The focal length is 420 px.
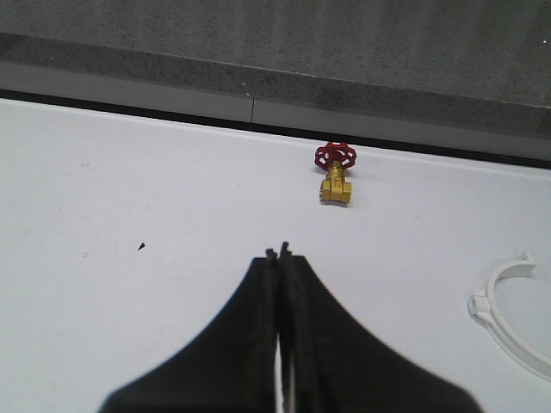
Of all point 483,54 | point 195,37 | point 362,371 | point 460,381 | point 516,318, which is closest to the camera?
point 362,371

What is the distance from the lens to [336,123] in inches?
23.02

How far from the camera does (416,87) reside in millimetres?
542

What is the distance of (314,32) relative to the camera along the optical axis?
0.65 m

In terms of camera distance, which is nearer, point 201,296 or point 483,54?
point 201,296

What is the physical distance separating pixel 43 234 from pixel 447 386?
44.0cm

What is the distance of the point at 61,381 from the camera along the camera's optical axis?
1.041 ft

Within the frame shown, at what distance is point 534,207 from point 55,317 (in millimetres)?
547

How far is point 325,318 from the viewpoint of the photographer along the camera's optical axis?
0.283ft

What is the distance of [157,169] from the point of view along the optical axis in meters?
0.51

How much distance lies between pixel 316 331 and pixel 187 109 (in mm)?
542

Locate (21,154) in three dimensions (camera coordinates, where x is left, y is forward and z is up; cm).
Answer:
(30.3, 50.8, 3.9)

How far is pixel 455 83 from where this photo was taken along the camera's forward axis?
22.29 inches

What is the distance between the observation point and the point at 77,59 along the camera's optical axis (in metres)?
0.55

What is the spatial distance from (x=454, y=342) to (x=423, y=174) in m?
0.25

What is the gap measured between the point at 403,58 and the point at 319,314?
58.8cm

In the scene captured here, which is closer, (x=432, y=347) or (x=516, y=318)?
(x=432, y=347)

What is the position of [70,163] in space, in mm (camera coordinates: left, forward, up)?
(244, 504, 28)

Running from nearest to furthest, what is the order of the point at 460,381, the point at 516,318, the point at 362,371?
1. the point at 362,371
2. the point at 460,381
3. the point at 516,318

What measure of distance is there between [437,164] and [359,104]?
0.14 meters

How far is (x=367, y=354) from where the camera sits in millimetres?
73

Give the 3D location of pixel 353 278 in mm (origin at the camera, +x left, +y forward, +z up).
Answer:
(-77, 421, -91)

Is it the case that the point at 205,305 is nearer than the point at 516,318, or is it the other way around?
the point at 205,305
